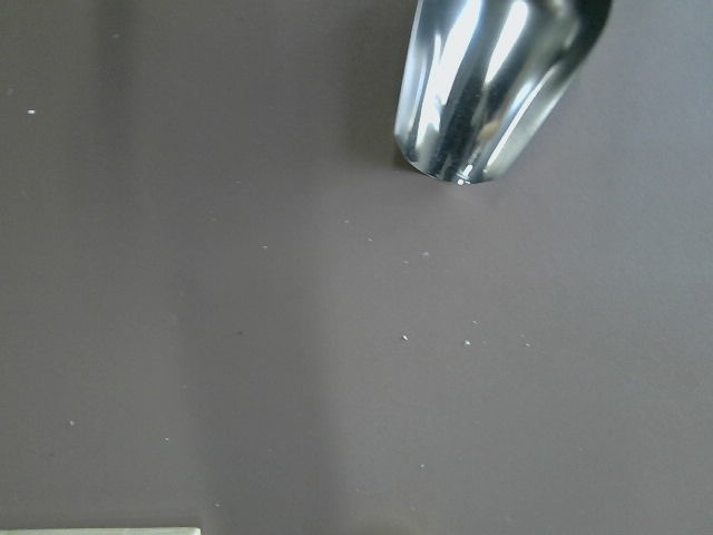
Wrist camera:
Prompt: Guess how far point (x=308, y=280) is from the lens. In millimetres, please. Return JSON.
Response: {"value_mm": 328}

Prompt: From where this photo was taken, how far away is point (x=689, y=96) in millimetres? Return JSON.
Response: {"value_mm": 305}

Prompt: Distance of point (x=282, y=298) from camera < 200 millimeters? Return JSON.
Response: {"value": false}

Prompt: depth of point (x=290, y=45)
In millimetres, please. Return JSON.
Response: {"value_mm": 311}

Prompt: How far is point (x=308, y=280) located from point (x=689, y=96) in millimetres? Return JSON.
Response: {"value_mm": 255}

Prompt: Find the real distance, not the image one, between point (x=547, y=210) and point (x=282, y=298). In millimetres, please. Return JSON.
Response: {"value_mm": 174}

Prompt: Find the distance between point (x=547, y=210) and the camera. In millimetres, please. Return JSON.
Response: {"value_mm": 317}

Prompt: What depth does the camera see point (x=663, y=101) at in millimetres? Return JSON.
Response: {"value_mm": 306}

